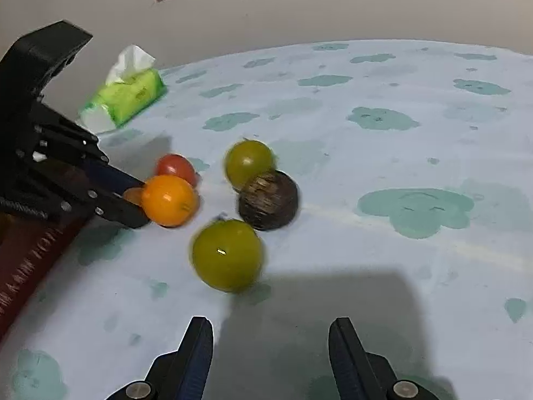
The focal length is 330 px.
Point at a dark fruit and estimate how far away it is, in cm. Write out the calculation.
Location: (269, 197)
Edges: (238, 200), (298, 200)
Size in the image = 298 - 238 = 60 px
Physical size ≈ 3.5 cm
Distance = focal length · physical size / size in the image = 330 · 3.5 / 60 = 19.2 cm
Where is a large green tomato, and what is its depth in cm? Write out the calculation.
Location: (227, 255)
Edges: (206, 226), (250, 285)
Size in the image = √((250 - 206)² + (285 - 226)²) = 74 px
Physical size ≈ 3.6 cm
Distance = focal length · physical size / size in the image = 330 · 3.6 / 74 = 16.1 cm
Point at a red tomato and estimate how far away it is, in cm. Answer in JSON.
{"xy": [173, 165], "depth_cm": 24.1}
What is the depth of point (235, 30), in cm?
80.7
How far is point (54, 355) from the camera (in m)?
0.171
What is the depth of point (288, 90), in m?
0.372
